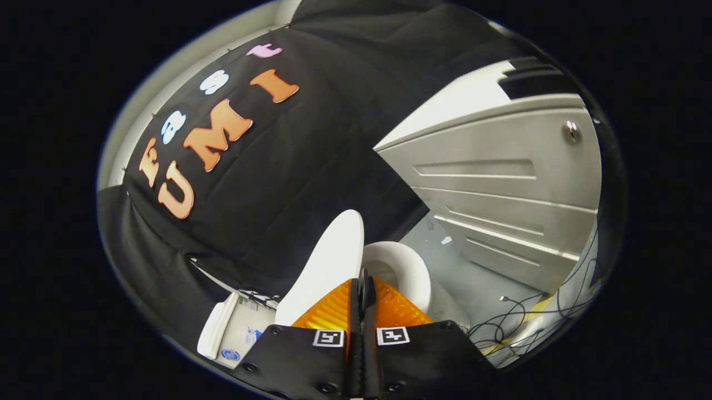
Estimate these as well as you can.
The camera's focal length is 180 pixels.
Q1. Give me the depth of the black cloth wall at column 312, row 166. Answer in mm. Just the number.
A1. 1064

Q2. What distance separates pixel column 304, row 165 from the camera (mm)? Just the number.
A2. 1043

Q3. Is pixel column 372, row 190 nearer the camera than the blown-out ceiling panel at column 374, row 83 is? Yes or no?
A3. no blown-out ceiling panel in this image

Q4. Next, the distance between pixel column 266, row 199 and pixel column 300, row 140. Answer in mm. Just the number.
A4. 471

